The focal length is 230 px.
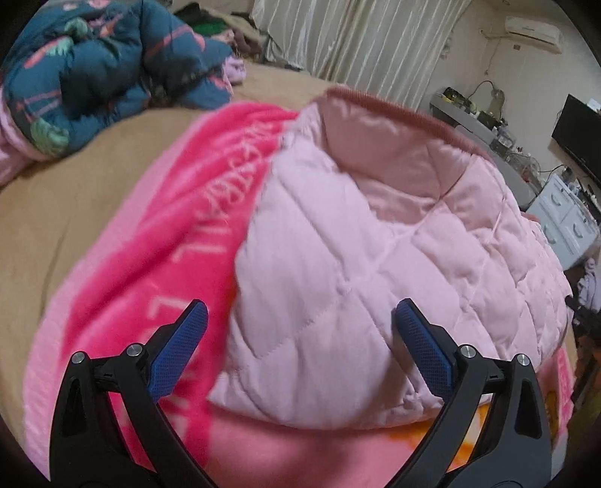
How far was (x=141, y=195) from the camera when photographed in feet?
0.825

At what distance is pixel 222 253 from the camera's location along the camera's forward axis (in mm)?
221

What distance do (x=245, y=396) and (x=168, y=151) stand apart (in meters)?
0.361

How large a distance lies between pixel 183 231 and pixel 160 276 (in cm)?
5.4

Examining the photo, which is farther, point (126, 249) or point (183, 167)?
point (183, 167)

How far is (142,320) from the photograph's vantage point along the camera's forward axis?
0.148 metres

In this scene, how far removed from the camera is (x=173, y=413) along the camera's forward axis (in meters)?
0.107

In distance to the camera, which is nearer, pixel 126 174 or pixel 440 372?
pixel 440 372

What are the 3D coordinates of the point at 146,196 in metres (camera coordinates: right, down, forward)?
(-0.201, -0.056, 0.251)

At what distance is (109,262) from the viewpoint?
15.7 cm

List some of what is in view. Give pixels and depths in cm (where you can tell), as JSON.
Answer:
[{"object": "tan bed", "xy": [74, 210]}, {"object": "hot pink blanket", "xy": [180, 233], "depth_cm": 21.1}, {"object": "pale pink quilted jacket", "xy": [357, 244]}, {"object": "blue floral duvet", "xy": [94, 75]}]

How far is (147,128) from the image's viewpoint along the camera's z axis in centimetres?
38.1

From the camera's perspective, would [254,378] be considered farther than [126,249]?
No

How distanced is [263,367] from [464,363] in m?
0.096

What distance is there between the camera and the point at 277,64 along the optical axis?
1.834 meters

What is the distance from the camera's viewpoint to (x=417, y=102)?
2138 mm

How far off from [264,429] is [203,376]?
0.059m

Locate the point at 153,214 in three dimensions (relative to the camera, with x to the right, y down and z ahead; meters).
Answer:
(-0.174, -0.029, 0.234)
